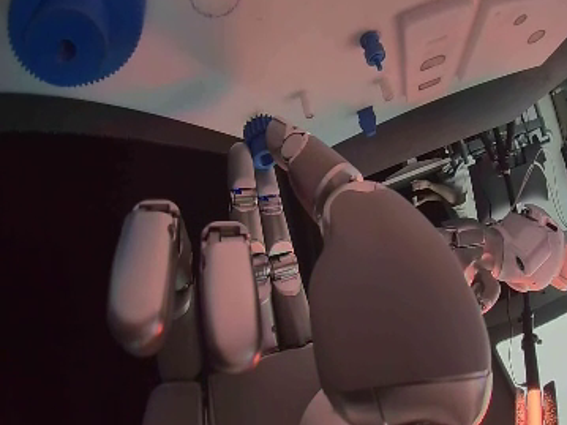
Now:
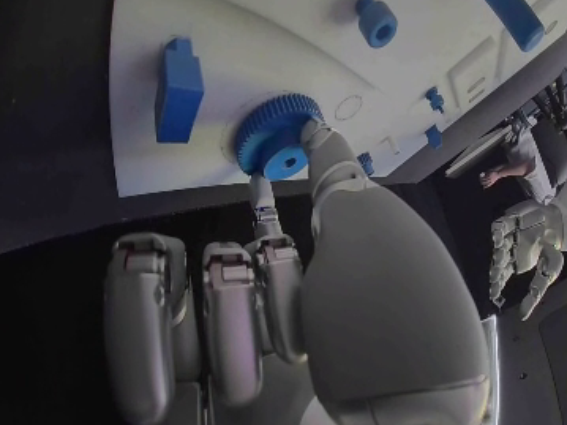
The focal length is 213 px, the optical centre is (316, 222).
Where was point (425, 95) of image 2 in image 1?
[360, 39]
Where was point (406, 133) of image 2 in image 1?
[328, 96]
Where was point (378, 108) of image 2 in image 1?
[279, 22]
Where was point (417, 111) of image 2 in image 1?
[347, 65]
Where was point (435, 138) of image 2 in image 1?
[368, 121]
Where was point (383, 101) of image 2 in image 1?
[286, 12]
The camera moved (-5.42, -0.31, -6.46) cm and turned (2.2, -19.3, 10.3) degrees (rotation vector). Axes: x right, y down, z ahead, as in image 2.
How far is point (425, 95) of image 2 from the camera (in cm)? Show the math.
Match in image 1: (360, 39)
Lens distortion: too large to triangulate
Depth by eye ≈ 17.9 cm
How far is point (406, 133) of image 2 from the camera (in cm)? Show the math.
Match in image 1: (328, 96)
Lens distortion: too large to triangulate
Depth by eye ≈ 24.8 cm
